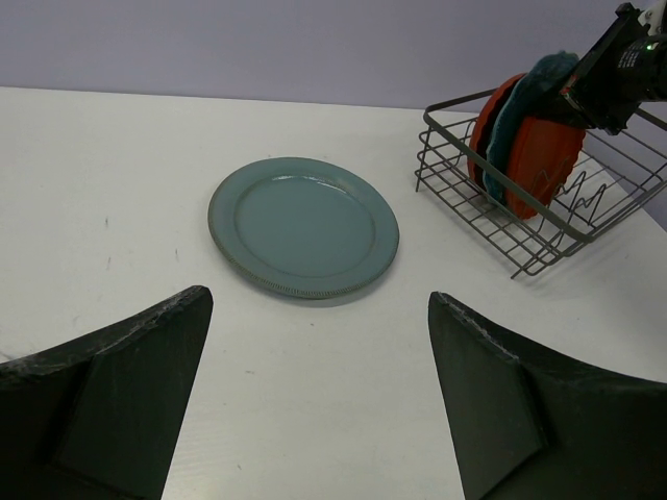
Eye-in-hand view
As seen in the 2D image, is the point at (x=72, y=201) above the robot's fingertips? yes
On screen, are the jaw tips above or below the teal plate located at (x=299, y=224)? below
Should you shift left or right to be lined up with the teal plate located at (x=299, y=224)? left
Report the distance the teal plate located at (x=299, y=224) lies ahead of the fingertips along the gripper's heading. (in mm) 248 mm
